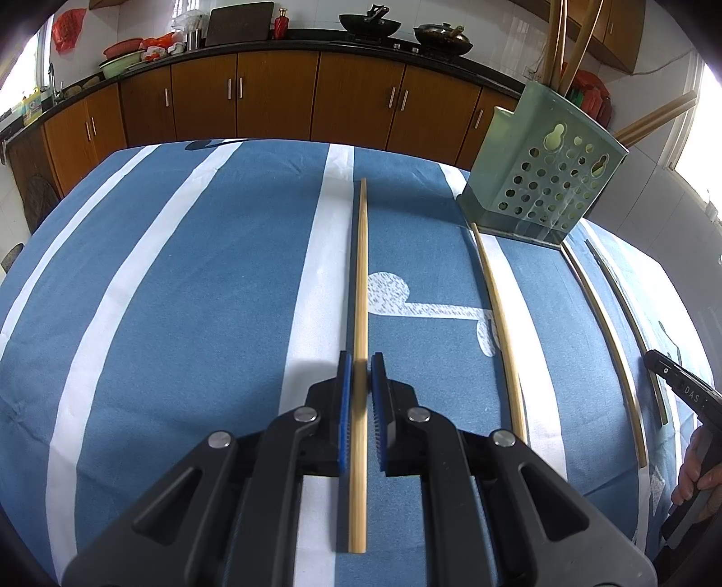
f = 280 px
Q: how far apart the spot at pixel 496,87 and the spot at pixel 513,377
I need it in centimeters.
A: 139.9
Q: From where this photo was taken, how far away is the spot at pixel 513,377 in centimeters?
A: 13.5
Q: Which is farther away in this picture, the spot at pixel 546,191 or the spot at pixel 496,87?
A: spot at pixel 496,87
Q: Which object, the spot at pixel 525,197 or the spot at pixel 428,377, has more distance to the camera?
A: spot at pixel 525,197
Q: Find the real distance, not the image one, between the spot at pixel 178,417 and the spot at pixel 546,191. I need it in centimeters.
A: 30.0
Q: The spot at pixel 443,268 or the spot at pixel 178,417: which one is nearer the camera?
A: spot at pixel 178,417
Q: Q: distance between the spot at pixel 525,197 and the spot at pixel 443,268 in centimeters?
A: 10.9
